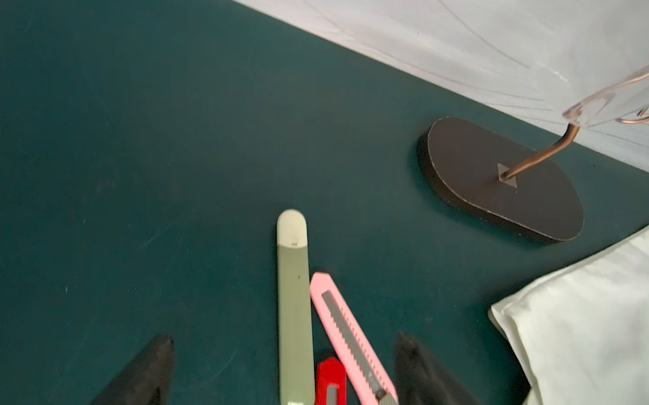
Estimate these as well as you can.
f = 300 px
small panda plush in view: NO
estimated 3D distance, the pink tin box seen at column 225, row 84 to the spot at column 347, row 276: no pink tin box in view
